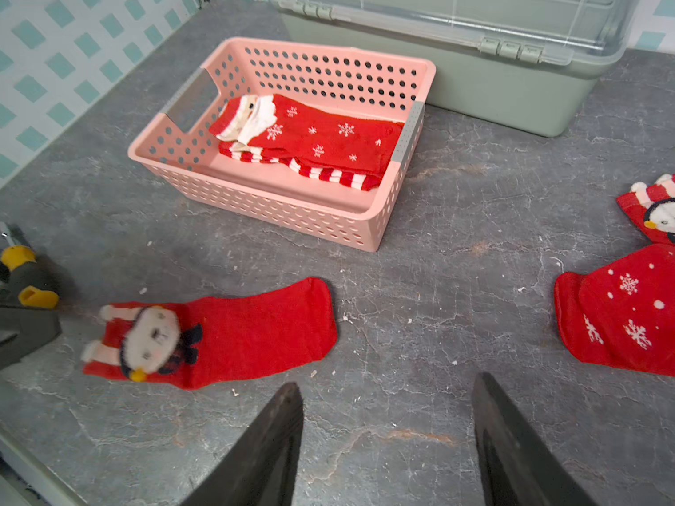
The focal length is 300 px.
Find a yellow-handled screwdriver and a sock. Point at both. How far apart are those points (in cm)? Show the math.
Yellow-handled screwdriver: pixel (32, 289), depth ≈ 32.2 cm
Sock: pixel (254, 337), depth ≈ 29.9 cm
Offset across the image ≈ 25.4 cm
Depth offset = 32.2 − 29.9 = 2.3 cm
Total distance = √(offset across the image² + depth offset²) = √(25.4² + 2.3²) = 25.5 cm
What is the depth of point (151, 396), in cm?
28.7
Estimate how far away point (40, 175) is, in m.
0.450
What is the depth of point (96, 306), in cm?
33.9
